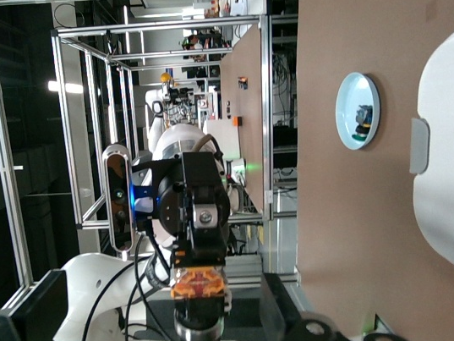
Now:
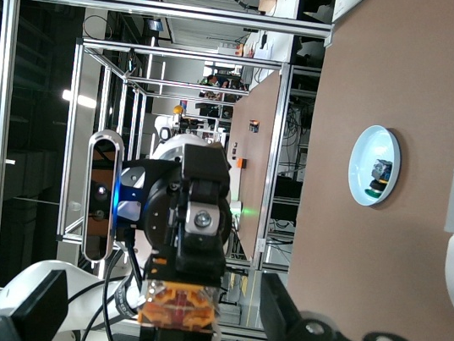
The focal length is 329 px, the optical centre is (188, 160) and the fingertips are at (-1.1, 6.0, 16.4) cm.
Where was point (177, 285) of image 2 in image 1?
[195, 269]
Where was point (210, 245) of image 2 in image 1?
[214, 234]
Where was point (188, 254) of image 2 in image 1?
[199, 246]
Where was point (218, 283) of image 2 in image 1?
[223, 261]
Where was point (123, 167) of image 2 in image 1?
[133, 172]
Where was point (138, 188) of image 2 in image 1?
[147, 185]
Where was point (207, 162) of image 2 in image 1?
[202, 170]
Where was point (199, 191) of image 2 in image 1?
[199, 195]
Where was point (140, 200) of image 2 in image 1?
[151, 195]
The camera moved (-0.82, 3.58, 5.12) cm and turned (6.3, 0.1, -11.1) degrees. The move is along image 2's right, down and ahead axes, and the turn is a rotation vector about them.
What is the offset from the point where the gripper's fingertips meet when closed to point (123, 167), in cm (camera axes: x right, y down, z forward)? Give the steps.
Match in image 1: (133, 172)
Lens distortion: small
Without the rotation = (133, 172) rotated by (-6.3, -0.1, 11.1) degrees = (127, 197)
Shift in y = 197 − 167 = 30 px
Pixels from centre = 197 − 160 = 37 px
Depth = (focal length × move down − pixels from centre × move ahead) / shift = (329 × 3.58 − 37 × 5.12) / 30 = (1177.82 − 189.44) / 30 = 988.38 / 30 = 32.9 cm
Right of the camera = (x − centre x) × depth / focal length = (123 − 188) × 32.9 / 329 = -6.5 cm
Down from the camera = (y − centre y) × depth / focal length = (167 − 160) × 32.9 / 329 = 0.7 cm
Offset = (right, down, depth) − fingertips = (-6.5, 0.7, 32.9) − (-1.1, 6.0, 16.4) = (-5.4, -5.3, 16.5) cm
Between the fingers? no
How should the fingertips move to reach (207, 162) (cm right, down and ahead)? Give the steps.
Match in image 1: (202, 170)
Lens distortion: small
Without the rotation = (202, 170) rotated by (-6.3, -0.1, 11.1) degrees = (196, 209)
Shift in y = 209 − 162 = 47 px
Pixels from centre = 209 − 160 = 49 px
Depth = (focal length × move down − pixels from centre × move ahead) / shift = (329 × 3.58 − 49 × 5.12) / 47 = (1177.82 − 250.88) / 47 = 926.94 / 47 = 19.7 cm
Right of the camera = (x − centre x) × depth / focal length = (207 − 188) × 19.7 / 329 = 1.1 cm
Down from the camera = (y − centre y) × depth / focal length = (162 − 160) × 19.7 / 329 = 0.1 cm
Offset = (right, down, depth) − fingertips = (1.1, 0.1, 19.7) − (-1.1, 6.0, 16.4) = (2.2, -5.9, 3.3) cm
Between the fingers? no
